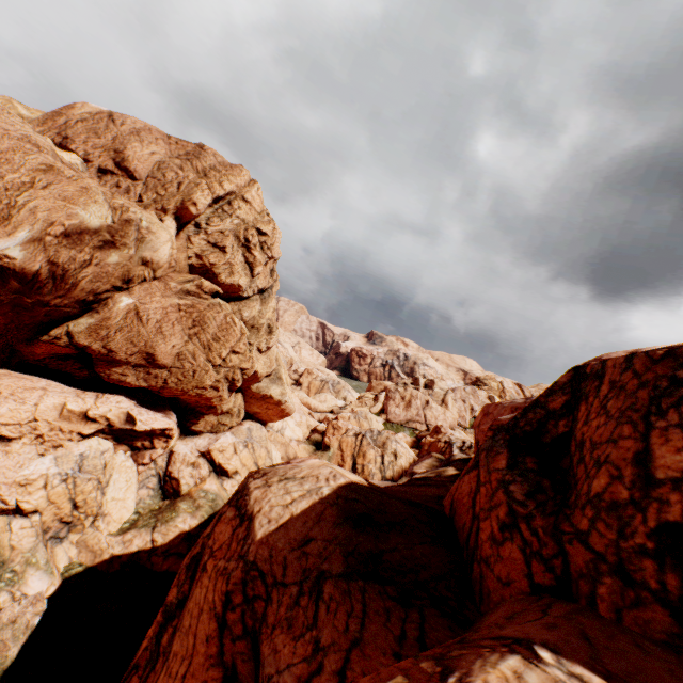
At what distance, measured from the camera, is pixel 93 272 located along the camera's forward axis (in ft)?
70.5

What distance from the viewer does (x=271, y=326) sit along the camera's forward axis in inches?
1401

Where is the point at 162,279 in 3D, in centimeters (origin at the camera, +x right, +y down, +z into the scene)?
(-1481, -517, 2830)

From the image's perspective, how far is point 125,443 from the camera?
27500 mm

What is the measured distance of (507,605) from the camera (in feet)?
24.4

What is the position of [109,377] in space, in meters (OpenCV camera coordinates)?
(-17.07, 2.63, 25.11)

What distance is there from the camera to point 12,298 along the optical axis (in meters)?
18.4

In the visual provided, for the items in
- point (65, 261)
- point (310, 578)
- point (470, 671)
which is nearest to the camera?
point (470, 671)

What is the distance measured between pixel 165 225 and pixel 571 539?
101 ft

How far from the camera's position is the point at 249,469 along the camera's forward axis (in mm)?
33719

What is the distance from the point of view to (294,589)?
10109 millimetres

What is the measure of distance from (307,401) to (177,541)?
103ft

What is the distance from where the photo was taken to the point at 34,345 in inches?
916

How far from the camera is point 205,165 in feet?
105

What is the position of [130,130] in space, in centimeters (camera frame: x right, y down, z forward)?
(-1826, -1826, 2958)

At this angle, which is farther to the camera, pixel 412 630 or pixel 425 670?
pixel 412 630

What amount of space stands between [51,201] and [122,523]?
23.6m

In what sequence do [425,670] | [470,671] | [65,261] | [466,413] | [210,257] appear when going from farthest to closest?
[466,413]
[210,257]
[65,261]
[425,670]
[470,671]

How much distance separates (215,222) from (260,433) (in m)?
21.7

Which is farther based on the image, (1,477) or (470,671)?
(1,477)

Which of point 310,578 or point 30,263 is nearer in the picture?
point 310,578

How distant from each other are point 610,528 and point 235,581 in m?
10.5

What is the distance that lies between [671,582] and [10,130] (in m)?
29.1
